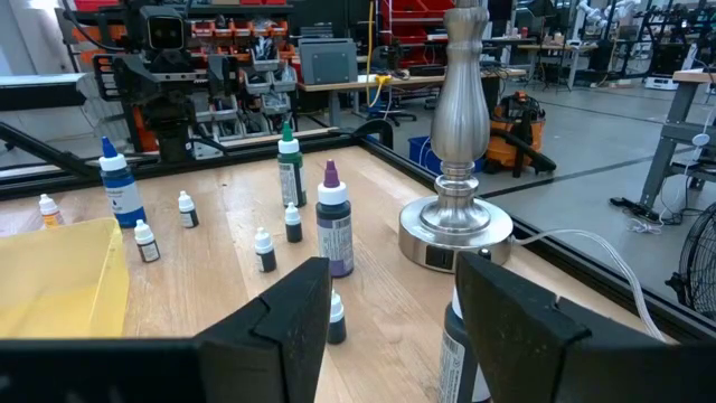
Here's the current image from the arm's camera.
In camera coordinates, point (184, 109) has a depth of 24.0in.
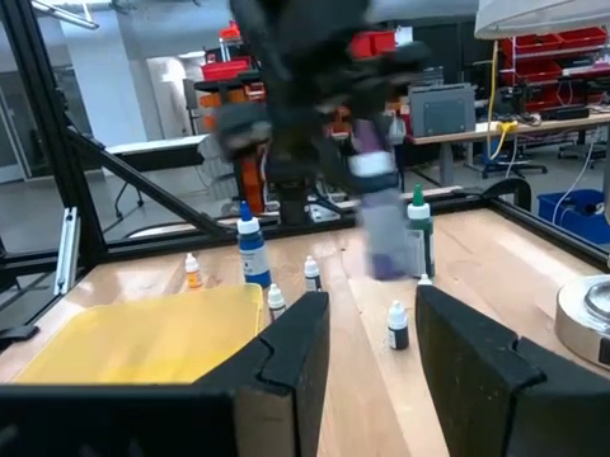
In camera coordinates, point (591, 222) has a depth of 87.5in.
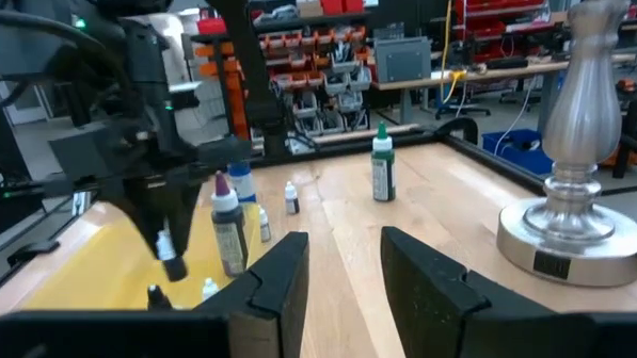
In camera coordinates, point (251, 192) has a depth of 21.7in.
